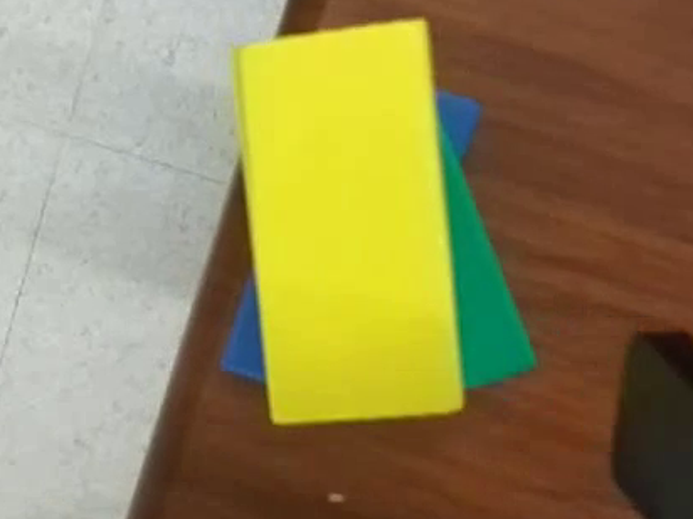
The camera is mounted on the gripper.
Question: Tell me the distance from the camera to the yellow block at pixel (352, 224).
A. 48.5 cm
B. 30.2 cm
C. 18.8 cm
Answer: C

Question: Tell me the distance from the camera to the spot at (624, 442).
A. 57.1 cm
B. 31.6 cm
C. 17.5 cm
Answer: C

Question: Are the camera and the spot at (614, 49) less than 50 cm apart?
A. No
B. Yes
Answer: B

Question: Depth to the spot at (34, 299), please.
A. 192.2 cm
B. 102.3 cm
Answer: B

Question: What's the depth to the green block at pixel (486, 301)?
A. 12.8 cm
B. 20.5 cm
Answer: B

